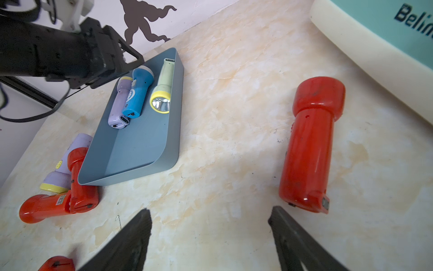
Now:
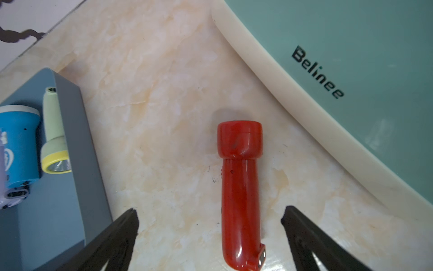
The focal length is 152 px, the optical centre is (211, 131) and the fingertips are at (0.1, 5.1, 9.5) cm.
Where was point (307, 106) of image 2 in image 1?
[406, 67]
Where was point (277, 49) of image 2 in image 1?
[376, 18]
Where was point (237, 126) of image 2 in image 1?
[321, 80]
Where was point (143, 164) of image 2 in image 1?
[216, 119]
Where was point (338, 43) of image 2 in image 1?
out of view
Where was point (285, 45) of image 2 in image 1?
[387, 10]
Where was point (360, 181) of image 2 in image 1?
out of view
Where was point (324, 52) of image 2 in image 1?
out of view
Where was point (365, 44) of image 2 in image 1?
out of view
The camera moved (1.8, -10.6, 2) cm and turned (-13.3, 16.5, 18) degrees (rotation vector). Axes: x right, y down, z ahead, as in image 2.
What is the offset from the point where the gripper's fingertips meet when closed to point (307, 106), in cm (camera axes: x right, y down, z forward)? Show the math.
Match in image 1: (406, 67)
Lens distortion: small
Corrected for the turn = (406, 67) rotated by (13.3, -16.5, -18) degrees = (311, -3)
Parallax in y = -3 - 106 = -109 px
Pixels from centre = -3 - 131 = -134 px
Depth = (focal length · move down - pixels from centre · move ahead) / parallax = (152 · (-10.6) - (-134) · 2) / (-109) = (-1611.2 - (-268)) / (-109) = -1343.2 / (-109) = 12.3 cm
Right of the camera = (x - centre x) · depth / focal length = (307 - 211) · 12.3 / 152 = 7.8 cm
Down from the camera = (y - centre y) · depth / focal length = (106 - 131) · 12.3 / 152 = -2.0 cm
Offset = (right, down, depth) - fingertips = (7.8, -2.0, 12.3) - (0.1, 5.1, 9.5) = (7.7, -7.1, 2.8) cm
If I closed now, would that point be between the fingertips? no
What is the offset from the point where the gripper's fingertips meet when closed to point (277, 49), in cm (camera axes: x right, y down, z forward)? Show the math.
Match in image 1: (376, 18)
Lens distortion: small
Corrected for the turn = (376, 18) rotated by (13.3, -16.5, -18) degrees = (284, -57)
Parallax in y = -57 - 49 = -106 px
Pixels from centre = -57 - 131 = -188 px
Depth = (focal length · move down - pixels from centre · move ahead) / parallax = (152 · (-10.6) - (-188) · 2) / (-106) = (-1611.2 - (-376)) / (-106) = -1235.2 / (-106) = 11.7 cm
Right of the camera ≈ 5.0 cm
Down from the camera ≈ -5.9 cm
Offset = (right, down, depth) - fingertips = (5.0, -5.9, 11.7) - (0.1, 5.1, 9.5) = (4.9, -11.0, 2.2) cm
If I closed now, would that point be between the fingertips? no
